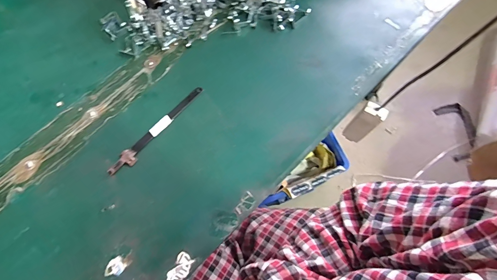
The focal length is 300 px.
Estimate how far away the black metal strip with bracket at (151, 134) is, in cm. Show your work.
Opposite edges: (199, 87), (111, 175)
Actual size ≈ 18.0 cm
Apparent size = √((199 - 111)² + (175 - 87)²) = 124 px
Distance from the camera = focal length × actual size / apparent size = 300 × 18.0 / 124 = 43.5 cm
